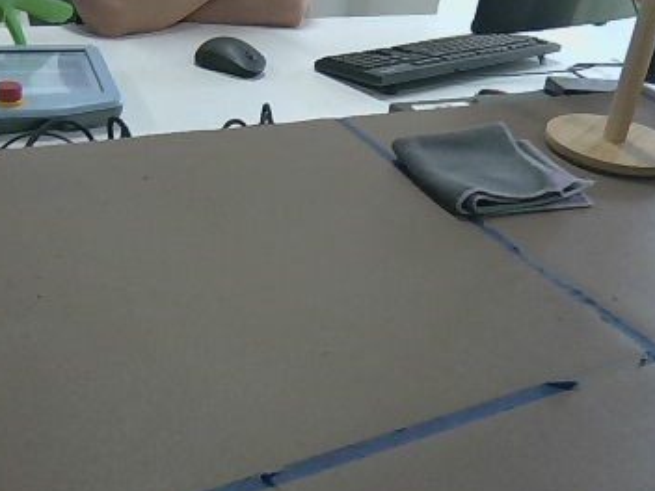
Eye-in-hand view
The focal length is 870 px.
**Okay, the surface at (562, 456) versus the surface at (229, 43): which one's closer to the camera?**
the surface at (562, 456)

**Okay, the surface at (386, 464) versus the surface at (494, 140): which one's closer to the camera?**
the surface at (386, 464)

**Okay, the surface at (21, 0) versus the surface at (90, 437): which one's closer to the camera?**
the surface at (90, 437)

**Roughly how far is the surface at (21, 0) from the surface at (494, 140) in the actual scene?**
0.710 m

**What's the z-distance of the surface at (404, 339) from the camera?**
0.508 m

